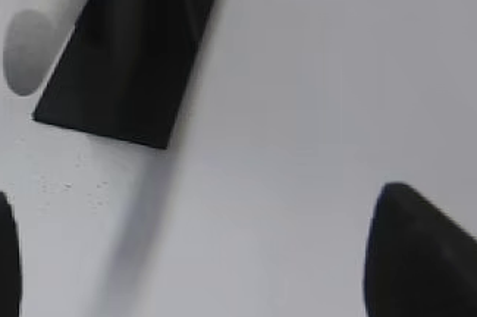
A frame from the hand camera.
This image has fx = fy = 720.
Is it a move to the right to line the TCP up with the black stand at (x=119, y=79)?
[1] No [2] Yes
[1]
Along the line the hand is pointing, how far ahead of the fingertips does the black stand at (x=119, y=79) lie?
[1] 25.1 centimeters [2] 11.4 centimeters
[1]
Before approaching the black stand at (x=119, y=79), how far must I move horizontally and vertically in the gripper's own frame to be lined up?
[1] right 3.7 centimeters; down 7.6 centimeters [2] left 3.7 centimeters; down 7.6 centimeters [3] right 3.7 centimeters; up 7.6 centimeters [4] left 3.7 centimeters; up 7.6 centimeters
[2]
